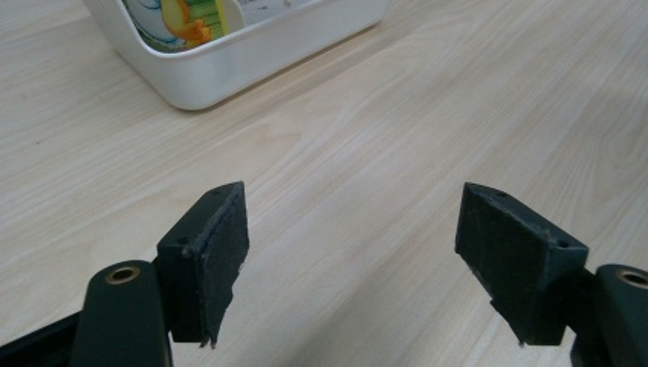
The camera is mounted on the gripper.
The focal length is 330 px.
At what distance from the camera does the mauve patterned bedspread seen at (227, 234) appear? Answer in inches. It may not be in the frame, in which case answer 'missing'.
missing

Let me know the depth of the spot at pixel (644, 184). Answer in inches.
8.3

